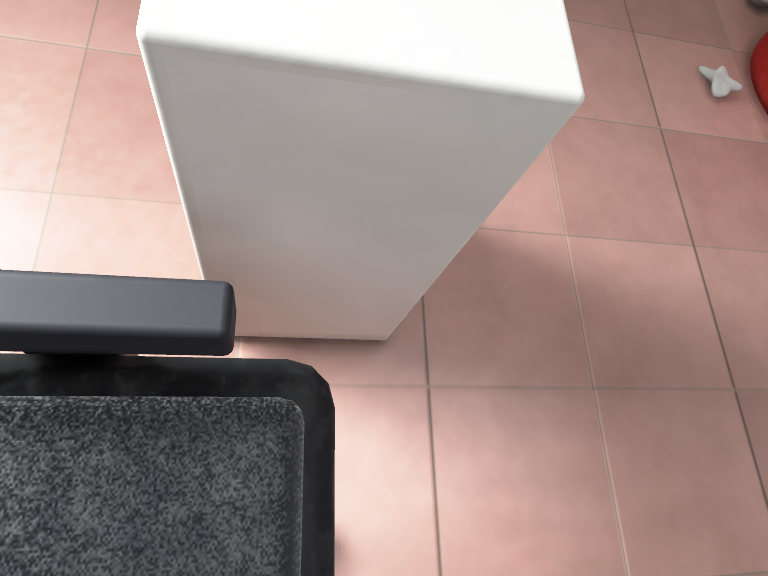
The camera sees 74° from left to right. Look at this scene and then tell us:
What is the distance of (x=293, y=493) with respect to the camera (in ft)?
1.69

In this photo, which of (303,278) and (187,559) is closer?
(187,559)

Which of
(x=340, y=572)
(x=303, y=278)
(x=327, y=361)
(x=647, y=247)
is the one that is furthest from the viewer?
(x=647, y=247)

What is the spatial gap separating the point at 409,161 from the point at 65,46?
4.206 ft

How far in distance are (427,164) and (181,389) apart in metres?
0.36

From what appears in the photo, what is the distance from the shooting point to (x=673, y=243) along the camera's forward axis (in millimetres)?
1573

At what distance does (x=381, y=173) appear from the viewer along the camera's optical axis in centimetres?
57.9

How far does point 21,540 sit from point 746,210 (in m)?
2.04

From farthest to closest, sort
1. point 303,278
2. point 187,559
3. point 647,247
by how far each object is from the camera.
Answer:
point 647,247, point 303,278, point 187,559

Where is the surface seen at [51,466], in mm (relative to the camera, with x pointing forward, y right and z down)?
(471, -309, 166)

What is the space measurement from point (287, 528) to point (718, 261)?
160.9 centimetres

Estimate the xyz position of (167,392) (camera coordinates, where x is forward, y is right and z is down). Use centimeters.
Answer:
(53.7, -22.9, 11.1)

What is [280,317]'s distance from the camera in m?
1.05

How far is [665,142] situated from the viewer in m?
1.73

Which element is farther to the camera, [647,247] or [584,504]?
[647,247]

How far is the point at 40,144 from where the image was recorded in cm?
123.4

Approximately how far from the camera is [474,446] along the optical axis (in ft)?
3.94

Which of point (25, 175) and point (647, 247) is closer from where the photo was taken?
point (25, 175)

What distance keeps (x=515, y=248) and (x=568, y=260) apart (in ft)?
0.54

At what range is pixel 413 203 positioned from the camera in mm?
643

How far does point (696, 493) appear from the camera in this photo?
1282mm

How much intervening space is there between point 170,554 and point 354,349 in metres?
0.77

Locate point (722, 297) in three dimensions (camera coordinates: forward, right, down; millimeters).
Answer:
(1537, 1026, 29)
